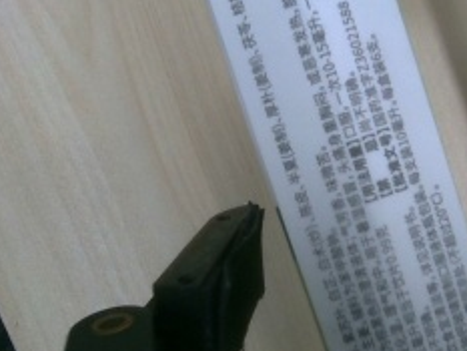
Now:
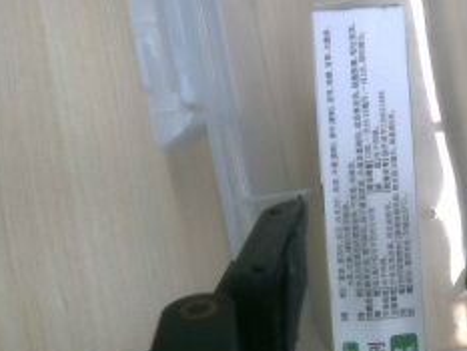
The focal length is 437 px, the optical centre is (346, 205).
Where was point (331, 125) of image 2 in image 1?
moved
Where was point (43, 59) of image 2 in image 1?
out of view
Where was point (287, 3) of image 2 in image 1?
out of view
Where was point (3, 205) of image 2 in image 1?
[133, 89]
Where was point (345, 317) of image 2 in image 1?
moved
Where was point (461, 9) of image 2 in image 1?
out of view
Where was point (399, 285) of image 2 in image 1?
moved
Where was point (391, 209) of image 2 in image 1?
moved
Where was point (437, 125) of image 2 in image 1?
out of view
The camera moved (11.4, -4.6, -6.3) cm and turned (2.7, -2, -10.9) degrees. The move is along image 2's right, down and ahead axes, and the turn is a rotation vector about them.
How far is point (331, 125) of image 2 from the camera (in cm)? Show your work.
In image 1: it moved, so can't triangulate
Estimated depth ≈ 12.5 cm
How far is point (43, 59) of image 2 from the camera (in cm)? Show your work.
In image 1: out of view, so can't triangulate
Estimated depth ≈ 21.6 cm
